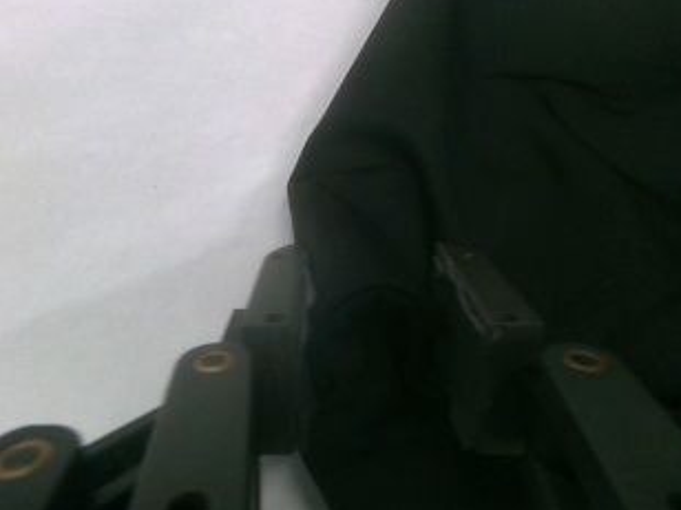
nearer of the black garment @ column 575, row 157 and pixel column 299, row 202:
pixel column 299, row 202
range to pixel column 644, row 27 (centimeters):
17
proximity winner pixel column 354, row 341 vs pixel column 633, row 208:
pixel column 354, row 341
pixel column 147, row 71 distance from viewpoint (centimeters):
12
pixel column 299, row 202–the black garment @ column 575, row 157 distance (centimeters):
8
depth to pixel column 445, row 230 (centimeters):
11
pixel column 350, row 475 depth (from camera) (centimeters):
9
